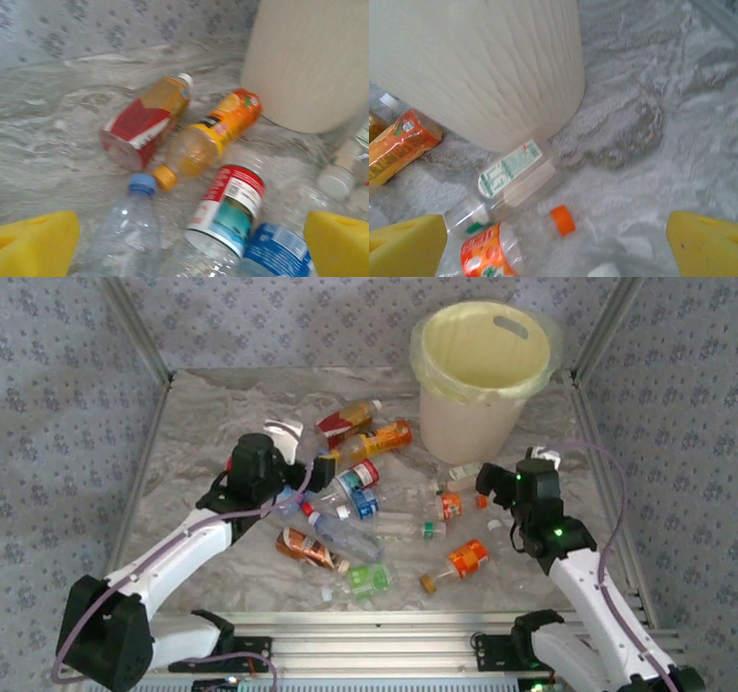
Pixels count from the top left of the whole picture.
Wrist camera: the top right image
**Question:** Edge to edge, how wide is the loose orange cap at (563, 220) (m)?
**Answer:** Roughly 0.018 metres.

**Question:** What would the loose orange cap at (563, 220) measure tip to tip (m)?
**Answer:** Roughly 0.030 metres.

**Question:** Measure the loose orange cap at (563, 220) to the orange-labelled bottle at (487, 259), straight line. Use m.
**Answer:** Roughly 0.080 metres.

